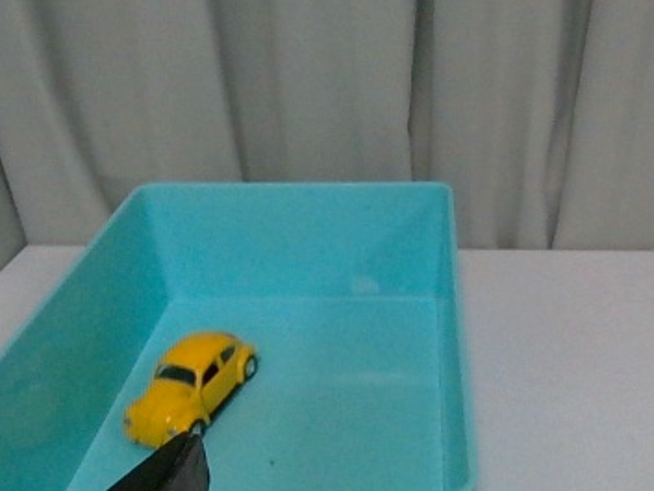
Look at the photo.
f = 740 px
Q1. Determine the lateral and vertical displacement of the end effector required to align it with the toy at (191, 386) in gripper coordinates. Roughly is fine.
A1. left: 0.15 m, down: 0.21 m

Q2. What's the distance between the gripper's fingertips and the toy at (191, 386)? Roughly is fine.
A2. 0.37 m

